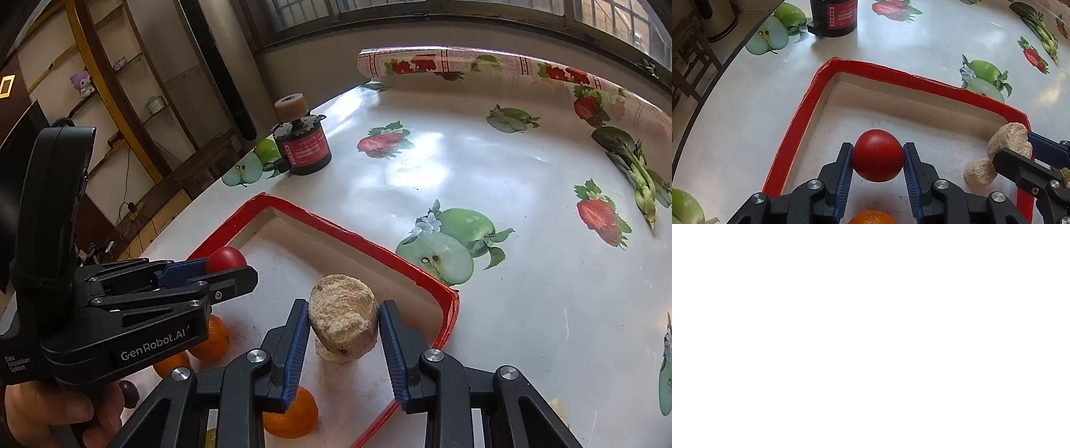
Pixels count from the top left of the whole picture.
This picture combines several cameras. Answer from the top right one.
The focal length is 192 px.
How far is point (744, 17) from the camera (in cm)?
141.0
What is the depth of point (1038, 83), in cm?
21.9
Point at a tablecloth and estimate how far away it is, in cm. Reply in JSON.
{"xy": [934, 35], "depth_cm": 23.9}
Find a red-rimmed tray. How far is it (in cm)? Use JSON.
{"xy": [800, 118], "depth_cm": 13.3}
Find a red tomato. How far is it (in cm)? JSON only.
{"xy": [877, 155], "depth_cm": 10.1}
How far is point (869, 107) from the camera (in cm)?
17.0
